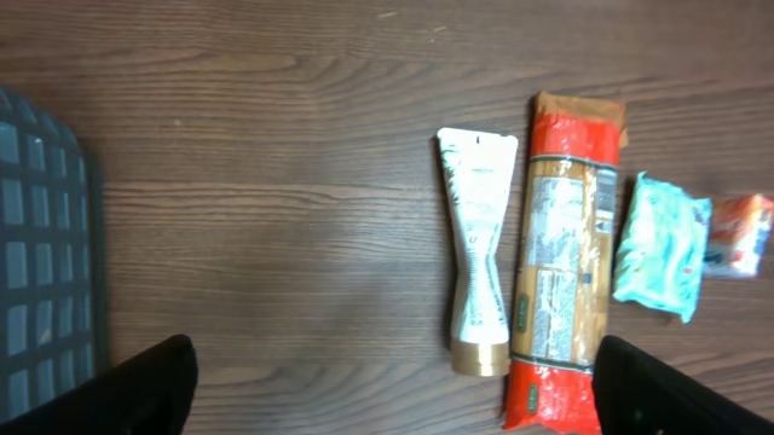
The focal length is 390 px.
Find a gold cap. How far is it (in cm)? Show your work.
Position in the image: (480, 359)
Edges: (452, 357), (507, 361)
Span in pixels = sqrt((507 - 452)^2 + (361 - 357)^2) = 55 px
True span ≈ 4.3 cm
Distance = focal length * true span / span in pixels = 390 * 4.3 / 55 = 30.5 cm
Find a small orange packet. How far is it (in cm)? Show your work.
Position in the image: (744, 233)
Edges: (733, 277), (745, 196)
Span in pixels = sqrt((745 - 733)^2 + (277 - 196)^2) = 82 px
True span ≈ 7.6 cm
Distance = focal length * true span / span in pixels = 390 * 7.6 / 82 = 36.1 cm
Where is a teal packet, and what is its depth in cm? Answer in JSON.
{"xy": [659, 247], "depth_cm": 36.3}
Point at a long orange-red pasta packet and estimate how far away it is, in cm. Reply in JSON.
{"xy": [562, 255], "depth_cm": 34.3}
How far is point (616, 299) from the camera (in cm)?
35.4
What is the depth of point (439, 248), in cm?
36.8
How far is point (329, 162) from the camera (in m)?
0.364
